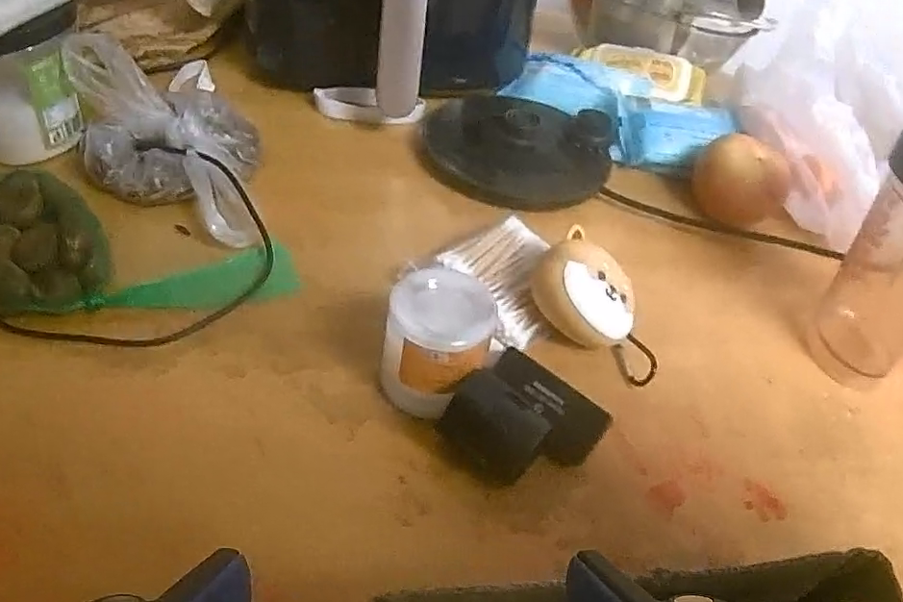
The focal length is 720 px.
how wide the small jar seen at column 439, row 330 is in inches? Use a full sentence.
The span of the small jar seen at column 439, row 330 from edge to edge is 2.0 inches.

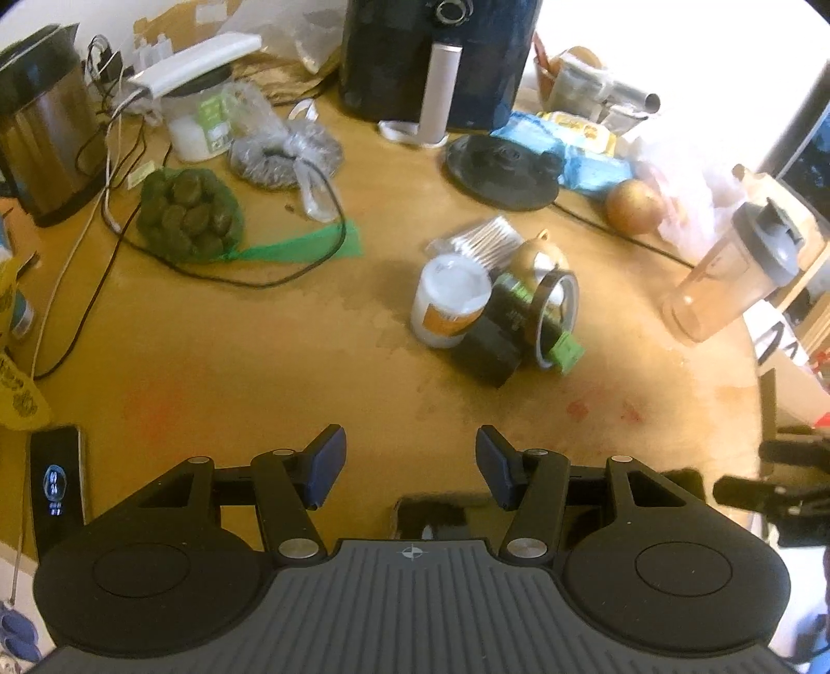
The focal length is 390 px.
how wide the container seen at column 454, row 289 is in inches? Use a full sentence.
The span of the container seen at column 454, row 289 from edge to edge is 2.0 inches.

